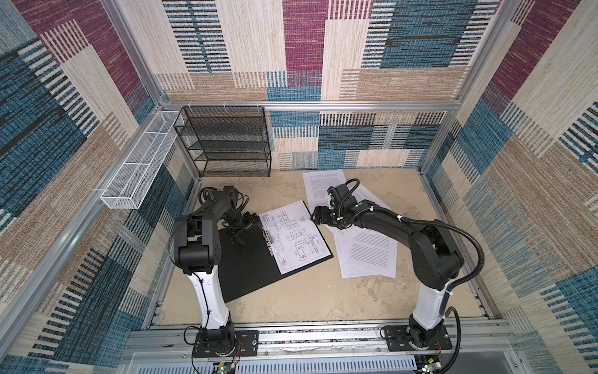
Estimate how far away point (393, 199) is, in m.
1.122
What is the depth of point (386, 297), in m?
0.836
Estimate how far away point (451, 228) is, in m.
0.475
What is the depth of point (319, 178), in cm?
120.7
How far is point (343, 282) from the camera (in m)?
0.879
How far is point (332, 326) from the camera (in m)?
0.793
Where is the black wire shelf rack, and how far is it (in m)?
(222, 141), 1.131 m
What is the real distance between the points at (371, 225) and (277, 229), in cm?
46.7
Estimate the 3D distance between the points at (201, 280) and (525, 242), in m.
0.924
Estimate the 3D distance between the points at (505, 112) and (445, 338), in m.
0.749
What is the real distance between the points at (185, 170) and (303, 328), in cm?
89.8
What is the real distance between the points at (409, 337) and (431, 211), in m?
0.560
